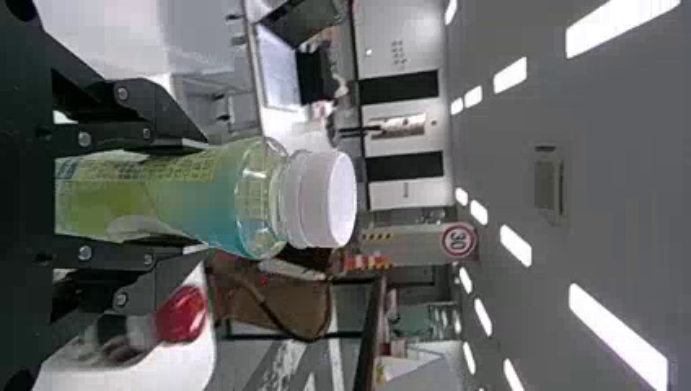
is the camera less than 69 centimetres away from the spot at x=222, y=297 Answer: No
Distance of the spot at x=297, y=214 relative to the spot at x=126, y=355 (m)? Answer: 0.239 metres
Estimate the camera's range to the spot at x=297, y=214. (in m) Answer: 0.122 metres
